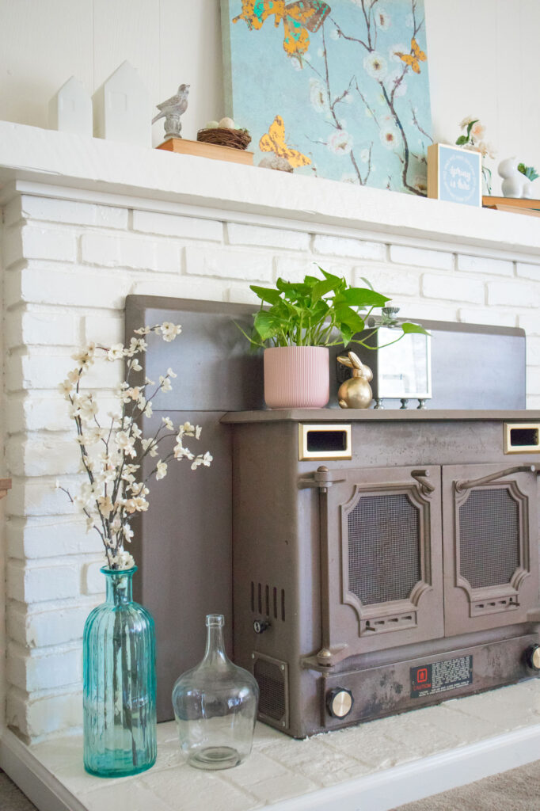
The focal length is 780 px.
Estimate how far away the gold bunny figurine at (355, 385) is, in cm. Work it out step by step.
Edge pixels: (352, 351), (353, 408)
Real span: about 14.8 cm
Span in the image = sqrt((353 - 352)^2 + (408 - 351)^2) = 57 px
Depth = focal length * real span / span in the image = 780 * 14.8 / 57 = 202.5 cm
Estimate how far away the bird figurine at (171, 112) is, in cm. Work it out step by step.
Edge pixels: (180, 85), (168, 139)
Real span: about 14.4 cm
Span in the image = sqrt((180 - 168)^2 + (139 - 85)^2) = 55 px
Depth = focal length * real span / span in the image = 780 * 14.4 / 55 = 204.2 cm
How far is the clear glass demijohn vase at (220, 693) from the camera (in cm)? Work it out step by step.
Edge pixels: (214, 615), (214, 770)
Real span: about 33.1 cm
Span in the image = 770 - 615 = 155 px
Depth = focal length * real span / span in the image = 780 * 33.1 / 155 = 166.6 cm
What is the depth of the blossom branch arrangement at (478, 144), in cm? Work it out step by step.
Edge pixels: (467, 117), (490, 194)
Real span: about 27.4 cm
Span in the image = sqrt((490 - 467)^2 + (194 - 117)^2) = 80 px
Depth = focal length * real span / span in the image = 780 * 27.4 / 80 = 267.1 cm
